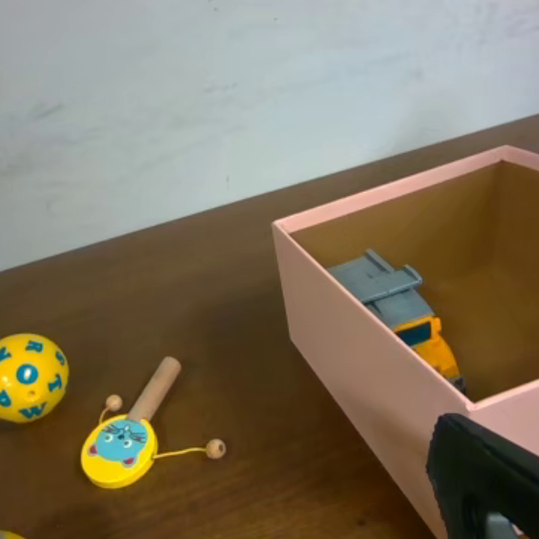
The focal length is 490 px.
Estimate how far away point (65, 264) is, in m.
0.58
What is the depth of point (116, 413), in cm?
35.1
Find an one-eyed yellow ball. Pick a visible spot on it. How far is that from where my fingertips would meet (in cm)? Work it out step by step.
Where the fingertips would meet: pixel (198, 443), depth ≈ 9.5 cm
One-eyed yellow ball: pixel (24, 366), depth ≈ 33.1 cm
Forward = object depth - fingertip depth = 33.1 - 9.5 = 23.6 cm
Right of the fingertips ≈ -12.1 cm
Down from the fingertips ≈ 3.1 cm
Distance = sqrt(forward^2 + right^2 + down^2) = sqrt(23.6^2 + (-12.1)^2 + 3.1^2) = 26.7 cm
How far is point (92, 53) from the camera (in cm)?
52.6
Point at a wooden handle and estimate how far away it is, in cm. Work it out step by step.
Location: (157, 388)
Opposite edges: (136, 421), (174, 359)
Span in pixels = sqrt((174 - 136)^2 + (421 - 359)^2) = 73 px
Physical span ≈ 5.4 cm
Distance from the camera = focal length * physical span / span in pixels = 490 * 5.4 / 73 = 36.2 cm
